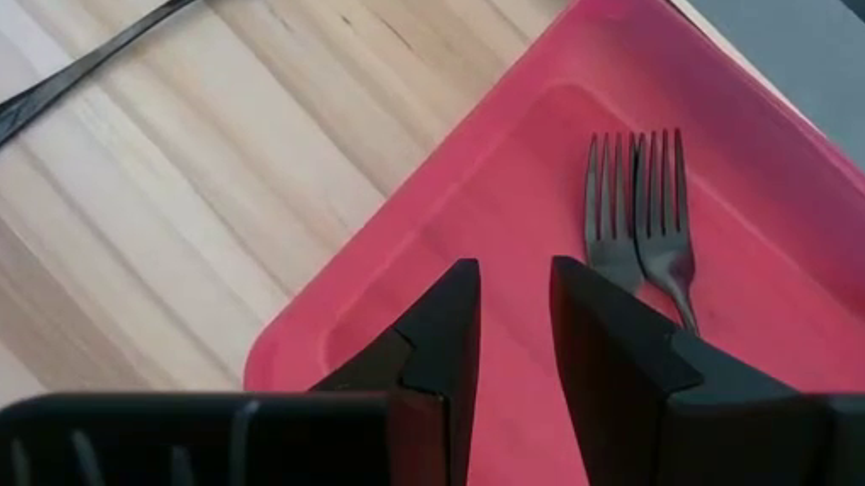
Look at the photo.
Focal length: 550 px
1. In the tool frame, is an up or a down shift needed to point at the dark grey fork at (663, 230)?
down
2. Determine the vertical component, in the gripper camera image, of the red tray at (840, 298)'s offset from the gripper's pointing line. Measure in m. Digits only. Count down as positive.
0.075
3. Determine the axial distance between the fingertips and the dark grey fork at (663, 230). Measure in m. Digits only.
0.117
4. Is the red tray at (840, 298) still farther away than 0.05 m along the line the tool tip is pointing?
Yes.
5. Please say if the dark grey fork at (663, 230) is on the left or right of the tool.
right
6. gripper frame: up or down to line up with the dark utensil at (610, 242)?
down
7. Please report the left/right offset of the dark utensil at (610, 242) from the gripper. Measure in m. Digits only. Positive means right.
0.049
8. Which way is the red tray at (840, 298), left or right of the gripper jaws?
right
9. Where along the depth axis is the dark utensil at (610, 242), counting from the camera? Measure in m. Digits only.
0.233
